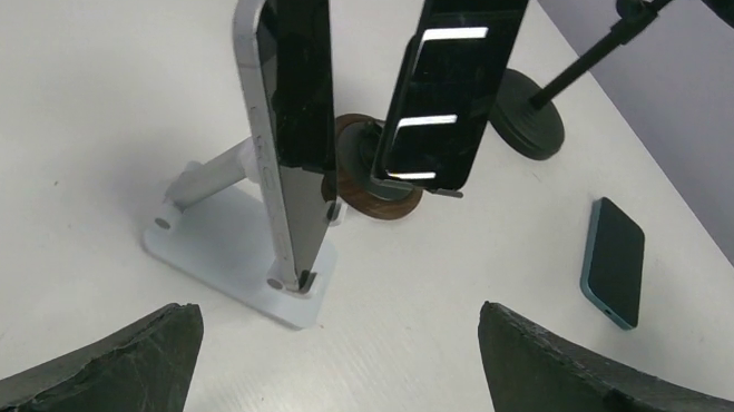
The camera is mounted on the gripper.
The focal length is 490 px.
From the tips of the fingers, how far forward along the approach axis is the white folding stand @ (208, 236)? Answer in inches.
To be level with the white folding stand @ (208, 236), the gripper must still advance 4.2 in.
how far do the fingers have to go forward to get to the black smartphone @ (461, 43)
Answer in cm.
Along where the gripper points, the separation between its tips and the black smartphone @ (461, 43) is 20.2 cm.
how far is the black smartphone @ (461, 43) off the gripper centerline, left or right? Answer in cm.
Seen from the wrist camera, the black smartphone @ (461, 43) is offset from the fingertips by 7.3 cm to the right.
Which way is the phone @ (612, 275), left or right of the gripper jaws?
To center on the phone @ (612, 275), the arm must translate right.
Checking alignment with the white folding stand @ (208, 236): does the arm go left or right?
To grasp the white folding stand @ (208, 236), the jaws have to slide left.
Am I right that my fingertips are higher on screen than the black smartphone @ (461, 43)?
No.
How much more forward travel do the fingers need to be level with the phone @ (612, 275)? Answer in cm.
The approach-axis offset between the TCP and the phone @ (612, 275) is 20.6 cm.
